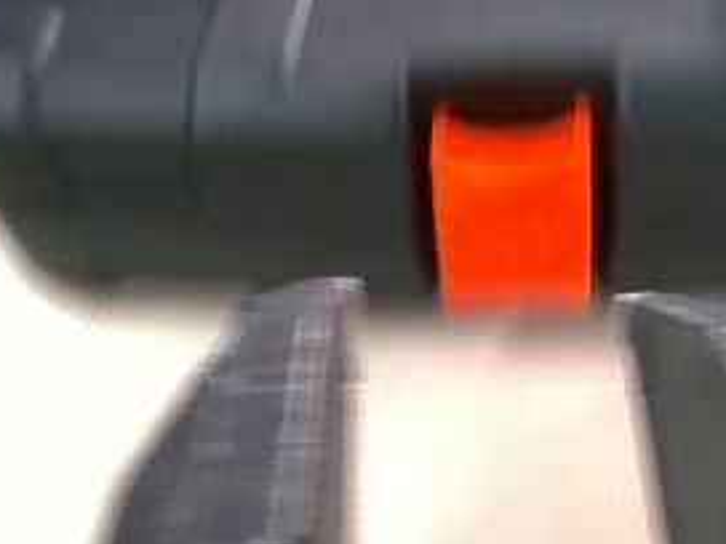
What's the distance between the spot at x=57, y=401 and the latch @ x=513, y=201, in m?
I'd say 0.10 meters.
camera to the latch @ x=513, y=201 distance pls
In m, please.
Roughly 0.17 meters.
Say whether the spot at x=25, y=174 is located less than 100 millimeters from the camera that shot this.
No.
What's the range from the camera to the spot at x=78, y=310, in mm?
Close to 229 millimeters.
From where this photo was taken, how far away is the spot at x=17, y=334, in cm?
23 centimeters from the camera.
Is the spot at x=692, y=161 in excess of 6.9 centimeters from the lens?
Yes.
